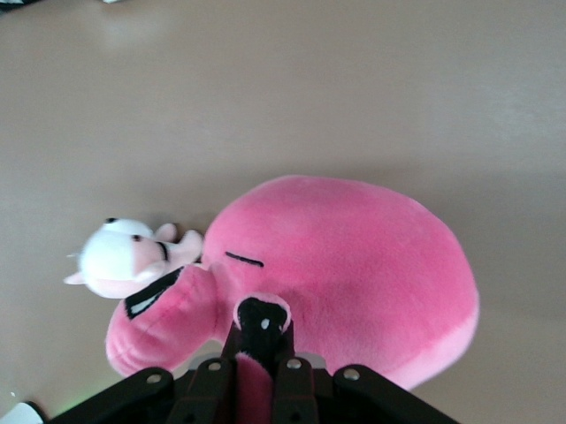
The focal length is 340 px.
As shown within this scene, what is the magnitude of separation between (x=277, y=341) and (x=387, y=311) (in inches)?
2.83

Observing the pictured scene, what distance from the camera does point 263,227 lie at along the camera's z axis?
20.4 cm

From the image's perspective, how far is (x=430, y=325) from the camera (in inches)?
6.83

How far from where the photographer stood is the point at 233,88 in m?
0.495

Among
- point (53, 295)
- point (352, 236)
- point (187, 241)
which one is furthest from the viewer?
point (53, 295)

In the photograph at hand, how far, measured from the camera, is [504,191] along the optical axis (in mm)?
378

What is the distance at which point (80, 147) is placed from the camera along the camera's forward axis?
0.656 meters

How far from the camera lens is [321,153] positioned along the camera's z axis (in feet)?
1.501

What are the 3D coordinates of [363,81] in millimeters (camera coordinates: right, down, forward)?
(97, -162, 419)

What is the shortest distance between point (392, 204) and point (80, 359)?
866 mm

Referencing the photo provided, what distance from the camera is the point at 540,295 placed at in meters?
0.382

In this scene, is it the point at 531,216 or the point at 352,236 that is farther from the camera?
the point at 531,216

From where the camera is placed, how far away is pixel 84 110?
0.635 m

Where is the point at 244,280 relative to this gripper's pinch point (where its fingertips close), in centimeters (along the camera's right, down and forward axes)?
(-1.2, -2.2, 2.7)

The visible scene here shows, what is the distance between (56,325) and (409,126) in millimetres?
887

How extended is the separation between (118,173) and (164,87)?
0.619 ft

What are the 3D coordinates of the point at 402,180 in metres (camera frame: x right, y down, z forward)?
(0.145, -0.040, 0.421)

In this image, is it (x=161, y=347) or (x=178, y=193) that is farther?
(x=178, y=193)

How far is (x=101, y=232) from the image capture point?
1.502ft

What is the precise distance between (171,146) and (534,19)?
498 millimetres

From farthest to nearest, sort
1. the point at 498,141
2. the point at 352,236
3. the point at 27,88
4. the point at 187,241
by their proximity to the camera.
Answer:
the point at 27,88 > the point at 187,241 > the point at 498,141 > the point at 352,236

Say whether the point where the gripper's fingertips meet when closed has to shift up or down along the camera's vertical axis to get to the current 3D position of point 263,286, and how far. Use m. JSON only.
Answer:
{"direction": "up", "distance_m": 0.020}

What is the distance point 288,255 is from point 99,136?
1.906 ft

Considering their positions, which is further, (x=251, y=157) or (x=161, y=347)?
(x=251, y=157)

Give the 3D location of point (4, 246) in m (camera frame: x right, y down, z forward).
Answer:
(-0.695, 0.083, 0.840)

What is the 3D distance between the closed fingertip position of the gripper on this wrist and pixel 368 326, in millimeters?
54

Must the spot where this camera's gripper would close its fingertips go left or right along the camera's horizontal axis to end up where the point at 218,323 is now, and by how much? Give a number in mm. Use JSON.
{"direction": "left", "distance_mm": 25}
